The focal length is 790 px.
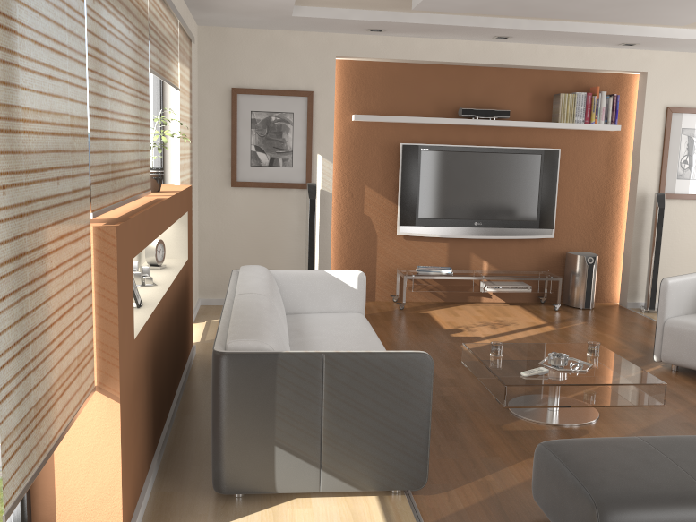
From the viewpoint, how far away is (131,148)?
348cm

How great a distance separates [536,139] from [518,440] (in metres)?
4.38

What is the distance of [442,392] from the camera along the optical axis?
4.93 meters

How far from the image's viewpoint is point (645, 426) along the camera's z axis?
439cm

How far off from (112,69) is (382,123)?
189 inches

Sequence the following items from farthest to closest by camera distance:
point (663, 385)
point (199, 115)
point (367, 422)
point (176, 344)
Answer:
point (199, 115) > point (176, 344) > point (663, 385) > point (367, 422)

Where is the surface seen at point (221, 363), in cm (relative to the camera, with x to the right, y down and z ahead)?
(-51, 41, 320)

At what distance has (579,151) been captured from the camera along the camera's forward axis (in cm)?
790

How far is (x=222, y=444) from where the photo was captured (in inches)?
128

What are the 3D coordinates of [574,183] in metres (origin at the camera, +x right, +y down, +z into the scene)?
(2.28, -0.77, 7.94)

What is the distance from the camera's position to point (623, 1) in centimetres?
528

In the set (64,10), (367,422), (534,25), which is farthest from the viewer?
(534,25)

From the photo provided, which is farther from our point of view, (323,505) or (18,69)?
(323,505)

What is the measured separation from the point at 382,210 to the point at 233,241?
1482 mm

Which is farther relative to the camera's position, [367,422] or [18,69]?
[367,422]

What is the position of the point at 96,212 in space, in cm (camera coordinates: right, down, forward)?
(-86, -16, 274)

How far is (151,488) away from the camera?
344 centimetres

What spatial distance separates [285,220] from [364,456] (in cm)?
434

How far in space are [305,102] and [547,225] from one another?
105 inches

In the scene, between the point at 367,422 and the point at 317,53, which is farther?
the point at 317,53

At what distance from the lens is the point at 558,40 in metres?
7.19

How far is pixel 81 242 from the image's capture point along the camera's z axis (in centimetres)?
254

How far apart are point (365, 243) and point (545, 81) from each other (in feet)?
7.77
